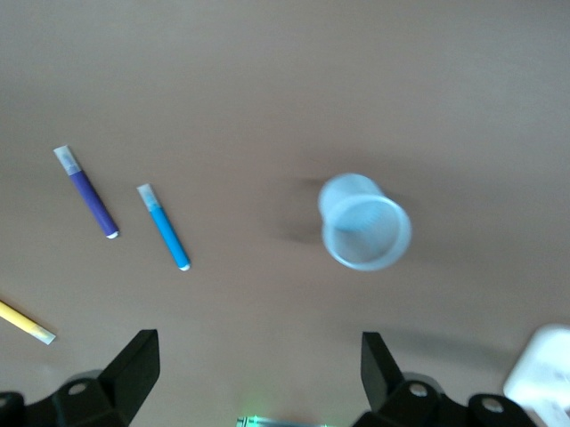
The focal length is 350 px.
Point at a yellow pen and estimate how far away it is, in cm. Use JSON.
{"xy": [27, 323], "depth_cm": 53.1}
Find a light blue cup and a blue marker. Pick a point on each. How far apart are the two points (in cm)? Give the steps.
Light blue cup: pixel (364, 223), depth ≈ 46.2 cm
Blue marker: pixel (163, 227), depth ≈ 46.7 cm
Difference in the image plane ≈ 27.2 cm
Depth difference = 46.7 − 46.2 = 0.5 cm
Total distance = √(difference in the image plane² + depth difference²) = √(27.2² + 0.5²) = 27.2 cm
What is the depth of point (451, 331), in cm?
55.1
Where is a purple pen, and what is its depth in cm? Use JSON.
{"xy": [87, 191], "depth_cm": 44.4}
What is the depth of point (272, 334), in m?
0.550
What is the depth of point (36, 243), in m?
0.483
